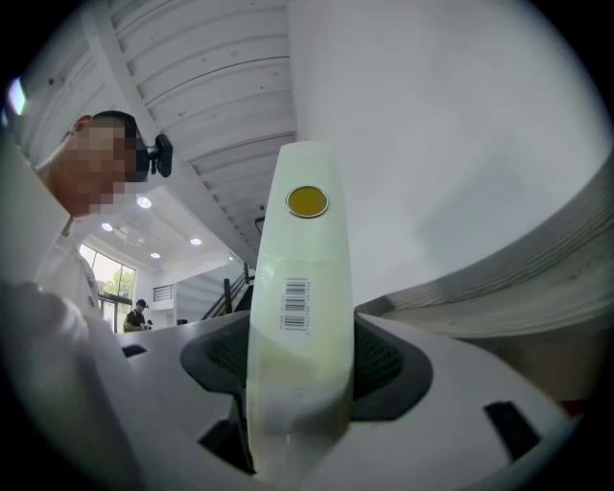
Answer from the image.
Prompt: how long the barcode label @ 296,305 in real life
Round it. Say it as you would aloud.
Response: Three centimetres.

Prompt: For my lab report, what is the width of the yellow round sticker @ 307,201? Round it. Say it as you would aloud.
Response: Three centimetres.

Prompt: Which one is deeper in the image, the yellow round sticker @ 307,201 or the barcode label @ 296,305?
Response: The yellow round sticker.

